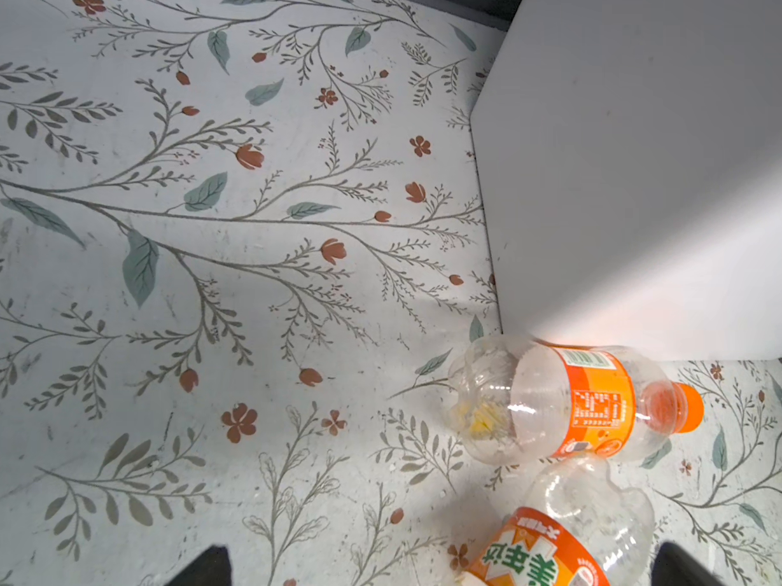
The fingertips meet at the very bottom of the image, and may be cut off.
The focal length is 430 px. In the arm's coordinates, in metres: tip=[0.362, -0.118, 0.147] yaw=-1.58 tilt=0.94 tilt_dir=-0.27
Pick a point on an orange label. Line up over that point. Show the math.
Orange label: at (538, 570)
Going straight down, the gripper lands at: (345, 554)
Error right in the picture ≈ 0.074 m
Error up in the picture ≈ -0.005 m
Picture right, in the arm's axes = (cos(yaw), sin(yaw)) = (cos(-1.58), sin(-1.58)) = (-0.009, -1.000)
Picture up, in the arm's axes = (-sin(yaw), cos(yaw)) = (1.000, -0.009)
Move = error right · picture right + error up · picture up = 0.074 · (-0.009, -1.000) + (-0.005) · (1.000, -0.009) = (-0.006, -0.074) m
Goal = tip + move = (0.362, -0.118) + (-0.006, -0.074) = (0.356, -0.192) m
Length of the move = √((-0.006)² + (-0.074)²) = 0.074 m
Already lined up (within 0.02 m)? 0.074 ≥ 0.02, so no
